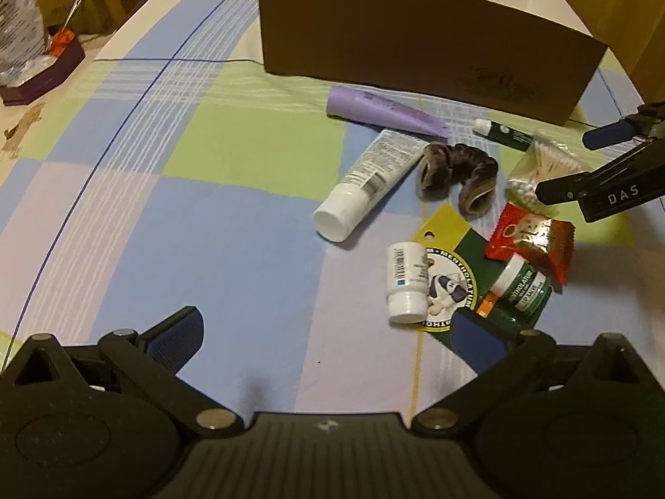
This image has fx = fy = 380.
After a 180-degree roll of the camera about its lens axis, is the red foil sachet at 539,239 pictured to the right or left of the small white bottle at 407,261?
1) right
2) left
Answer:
2)
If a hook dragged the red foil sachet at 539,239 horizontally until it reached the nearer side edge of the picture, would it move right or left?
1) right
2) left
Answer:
1)
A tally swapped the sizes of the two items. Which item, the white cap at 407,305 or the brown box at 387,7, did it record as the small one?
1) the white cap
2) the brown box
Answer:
2)
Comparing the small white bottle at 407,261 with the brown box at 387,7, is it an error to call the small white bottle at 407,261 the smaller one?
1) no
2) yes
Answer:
1)
